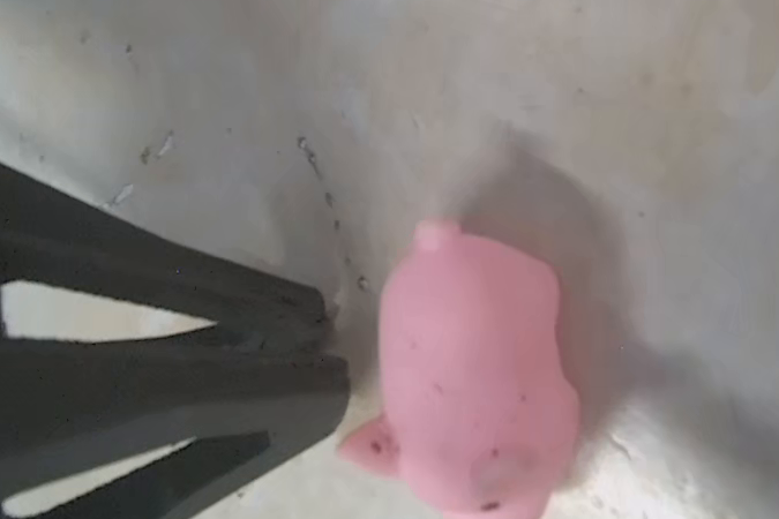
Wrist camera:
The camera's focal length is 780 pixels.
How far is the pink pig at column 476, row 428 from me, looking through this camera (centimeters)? 11.6
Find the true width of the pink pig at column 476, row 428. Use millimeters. 33
